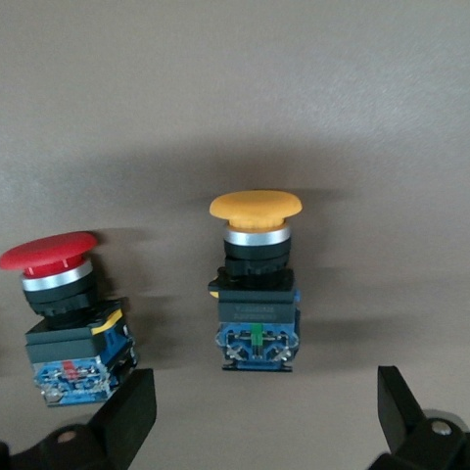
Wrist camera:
From the camera's view, which side of the red-capped button at [50, 255] should I push, left or right, to slide it toward the yellow cap at [261, 210]? left
Starting from the centre of the picture, which direction leads away from the red-capped button at [50, 255], right or left? right
